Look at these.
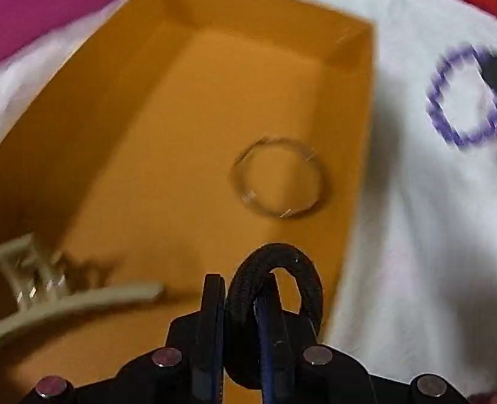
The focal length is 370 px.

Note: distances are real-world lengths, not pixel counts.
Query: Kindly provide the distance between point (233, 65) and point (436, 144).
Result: About 0.202 meters
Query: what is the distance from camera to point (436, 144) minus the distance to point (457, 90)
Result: About -0.067 meters
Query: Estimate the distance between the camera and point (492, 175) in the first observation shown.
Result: About 0.310 meters
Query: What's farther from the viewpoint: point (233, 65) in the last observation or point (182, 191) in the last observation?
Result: Point (233, 65) in the last observation
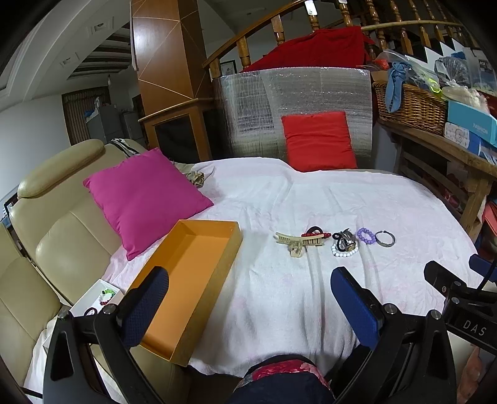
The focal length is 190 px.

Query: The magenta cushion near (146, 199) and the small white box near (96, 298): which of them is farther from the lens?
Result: The magenta cushion
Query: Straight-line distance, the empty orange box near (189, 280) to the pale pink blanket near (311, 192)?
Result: About 0.529 meters
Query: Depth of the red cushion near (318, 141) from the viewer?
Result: About 0.982 meters
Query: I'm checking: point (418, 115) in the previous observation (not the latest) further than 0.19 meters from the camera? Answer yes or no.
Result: Yes
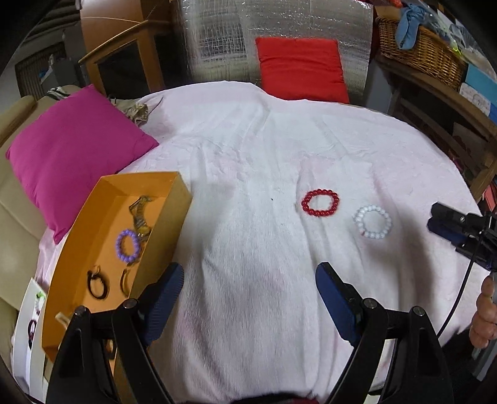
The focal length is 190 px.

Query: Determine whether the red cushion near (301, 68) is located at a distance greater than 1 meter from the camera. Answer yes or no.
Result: No
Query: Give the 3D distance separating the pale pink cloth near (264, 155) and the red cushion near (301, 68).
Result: About 0.620 meters
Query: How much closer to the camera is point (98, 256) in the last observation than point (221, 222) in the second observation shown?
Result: 0.258 meters
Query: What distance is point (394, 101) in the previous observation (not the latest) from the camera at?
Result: About 0.574 meters
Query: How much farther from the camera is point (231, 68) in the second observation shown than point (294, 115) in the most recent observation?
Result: 3.038 meters
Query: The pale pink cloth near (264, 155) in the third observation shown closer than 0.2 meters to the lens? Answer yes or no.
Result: No
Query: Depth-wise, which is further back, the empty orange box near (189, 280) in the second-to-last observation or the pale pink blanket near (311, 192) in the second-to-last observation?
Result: The pale pink blanket
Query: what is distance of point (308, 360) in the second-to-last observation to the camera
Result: About 0.261 meters
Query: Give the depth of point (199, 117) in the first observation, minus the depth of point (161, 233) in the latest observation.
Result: 0.057 meters
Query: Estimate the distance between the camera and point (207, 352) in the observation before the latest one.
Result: About 0.307 meters
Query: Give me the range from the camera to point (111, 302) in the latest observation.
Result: About 0.210 meters
